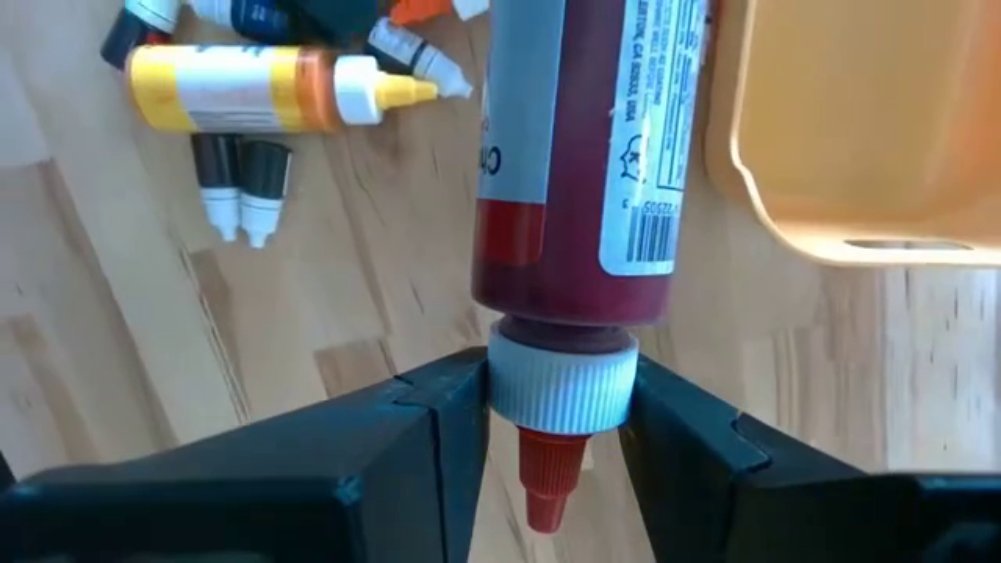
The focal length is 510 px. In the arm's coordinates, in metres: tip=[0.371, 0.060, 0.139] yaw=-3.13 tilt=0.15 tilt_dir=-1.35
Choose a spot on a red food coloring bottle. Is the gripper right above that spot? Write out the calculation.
Red food coloring bottle: pixel (579, 157)
Where the gripper would land: (557, 369)
Gap right in the picture ≈ 0.000 m
Gap up in the picture ≈ 0.043 m
Picture right, in the arm's axes = (cos(yaw), sin(yaw)) = (cos(-3.13), sin(-3.13)) = (-1.000, -0.012)
Picture up, in the arm's axes = (-sin(yaw), cos(yaw)) = (0.012, -1.000)
Move = gap right · picture right + gap up · picture up = 0.000 · (-1.000, -0.012) + 0.043 · (0.012, -1.000) = (0.001, -0.043) m
New position = tip + move = (0.371, 0.060) + (0.001, -0.043) = (0.372, 0.017) m
Length of the move = √(0.001² + (-0.043)²) = 0.043 m
Lined up (within 0.02 m)? 0.043 ≥ 0.02, so no
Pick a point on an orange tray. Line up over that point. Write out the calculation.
Orange tray: pixel (876, 141)
Where the gripper would land: (557, 369)
Gap right in the picture ≈ 0.155 m
Gap up in the picture ≈ 0.056 m
Picture right, in the arm's axes = (cos(yaw), sin(yaw)) = (cos(-3.13), sin(-3.13)) = (-1.000, -0.012)
Picture up, in the arm's axes = (-sin(yaw), cos(yaw)) = (0.012, -1.000)
Move = gap right · picture right + gap up · picture up = 0.155 · (-1.000, -0.012) + 0.056 · (0.012, -1.000) = (-0.154, -0.058) m
New position = tip + move = (0.371, 0.060) + (-0.154, -0.058) = (0.217, 0.002) m
Length of the move = √((-0.154)² + (-0.058)²) = 0.165 m
Lined up to begin with (within 0.02 m)? 0.165 ≥ 0.02, so no
